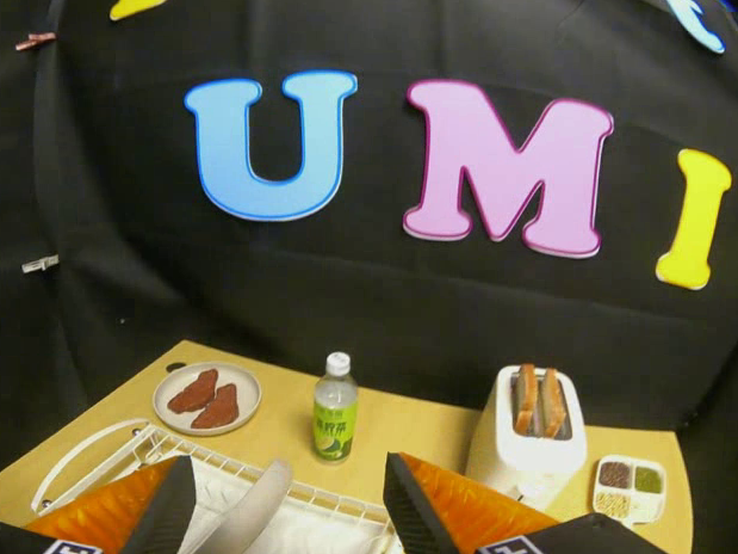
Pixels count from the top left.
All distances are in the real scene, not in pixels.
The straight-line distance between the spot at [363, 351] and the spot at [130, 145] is 28.5 inches.
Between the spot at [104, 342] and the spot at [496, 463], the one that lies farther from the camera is the spot at [104, 342].
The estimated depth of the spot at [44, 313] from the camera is 29.4 inches.
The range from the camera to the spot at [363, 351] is 30.2 inches.
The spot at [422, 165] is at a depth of 24.3 inches.
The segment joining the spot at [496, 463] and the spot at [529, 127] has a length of 22.0 inches.
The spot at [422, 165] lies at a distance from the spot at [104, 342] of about 38.0 inches.
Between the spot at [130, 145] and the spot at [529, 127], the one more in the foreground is the spot at [529, 127].
